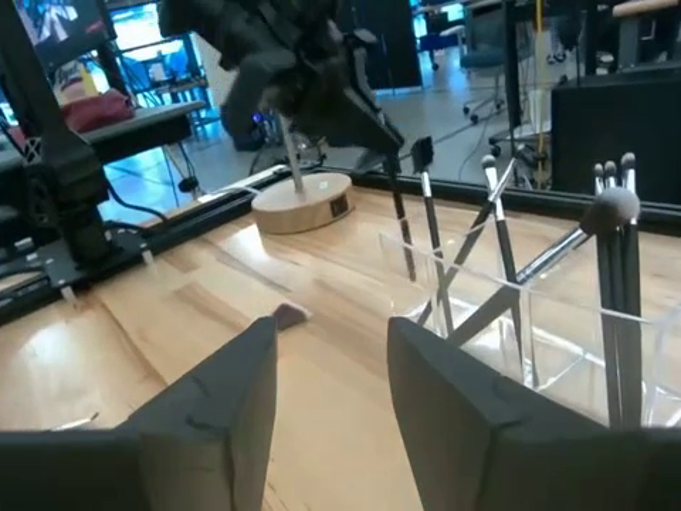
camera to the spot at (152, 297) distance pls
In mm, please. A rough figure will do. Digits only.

494

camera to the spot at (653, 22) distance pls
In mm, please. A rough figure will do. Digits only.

2331

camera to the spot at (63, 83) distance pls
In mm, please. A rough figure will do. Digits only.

1115

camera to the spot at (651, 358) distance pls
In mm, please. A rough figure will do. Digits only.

221

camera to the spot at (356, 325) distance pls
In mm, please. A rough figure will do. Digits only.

378

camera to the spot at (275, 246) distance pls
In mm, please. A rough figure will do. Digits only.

554

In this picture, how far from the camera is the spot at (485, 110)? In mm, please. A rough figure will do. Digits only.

4148

